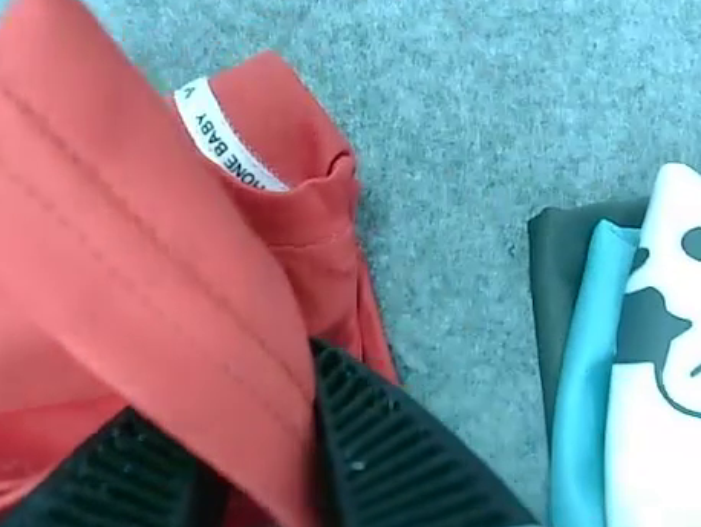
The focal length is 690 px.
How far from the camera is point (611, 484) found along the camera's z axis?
20.1 cm

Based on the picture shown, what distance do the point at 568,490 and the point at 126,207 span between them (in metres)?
0.170

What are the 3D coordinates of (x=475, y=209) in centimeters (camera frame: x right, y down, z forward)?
(4.2, -1.8, 23.6)

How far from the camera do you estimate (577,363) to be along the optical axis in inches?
8.61

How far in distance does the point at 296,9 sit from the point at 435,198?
0.250ft

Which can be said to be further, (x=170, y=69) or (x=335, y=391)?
(x=170, y=69)

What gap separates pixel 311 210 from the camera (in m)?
0.165

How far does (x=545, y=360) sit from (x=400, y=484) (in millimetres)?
153

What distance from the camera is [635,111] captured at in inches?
10.03

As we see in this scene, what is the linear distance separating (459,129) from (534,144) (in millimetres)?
28

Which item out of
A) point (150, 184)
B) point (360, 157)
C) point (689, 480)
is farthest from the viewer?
point (360, 157)

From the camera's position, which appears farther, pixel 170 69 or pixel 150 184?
pixel 170 69

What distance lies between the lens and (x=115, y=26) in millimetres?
204

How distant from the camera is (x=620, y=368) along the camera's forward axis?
0.206 m

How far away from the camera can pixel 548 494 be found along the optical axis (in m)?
0.229

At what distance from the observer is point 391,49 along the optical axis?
0.230 m

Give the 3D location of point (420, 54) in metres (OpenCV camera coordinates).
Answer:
(0.023, -0.070, 0.233)

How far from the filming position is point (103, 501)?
0.285 ft

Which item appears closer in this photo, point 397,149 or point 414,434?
point 414,434

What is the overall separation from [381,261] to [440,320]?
28 mm

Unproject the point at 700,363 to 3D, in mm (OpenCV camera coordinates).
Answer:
(95, 27, 199)

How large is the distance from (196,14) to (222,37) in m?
0.011

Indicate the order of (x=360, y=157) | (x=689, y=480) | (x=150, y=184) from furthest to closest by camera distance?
(x=360, y=157) > (x=689, y=480) > (x=150, y=184)
